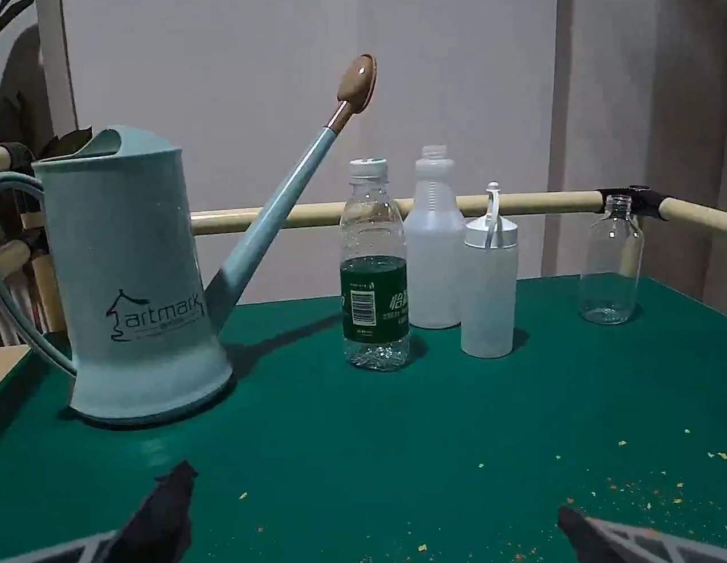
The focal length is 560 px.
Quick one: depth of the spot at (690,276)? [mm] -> approx. 2050 mm
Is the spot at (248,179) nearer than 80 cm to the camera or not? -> no
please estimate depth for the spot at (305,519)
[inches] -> approx. 12.4 in
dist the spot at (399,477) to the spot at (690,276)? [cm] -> approx. 211.1 cm
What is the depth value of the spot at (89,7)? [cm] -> approx. 147.7 cm
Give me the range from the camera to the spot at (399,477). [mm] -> approx. 353 mm
